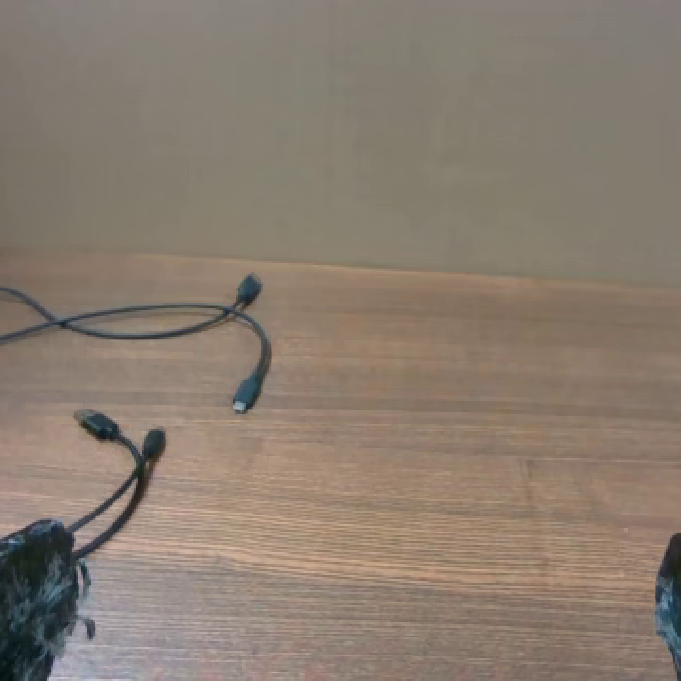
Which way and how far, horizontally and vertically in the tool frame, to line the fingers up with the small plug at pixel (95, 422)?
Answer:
left 0.175 m; down 0.142 m
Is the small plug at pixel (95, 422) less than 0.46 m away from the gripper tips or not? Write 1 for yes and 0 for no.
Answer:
1
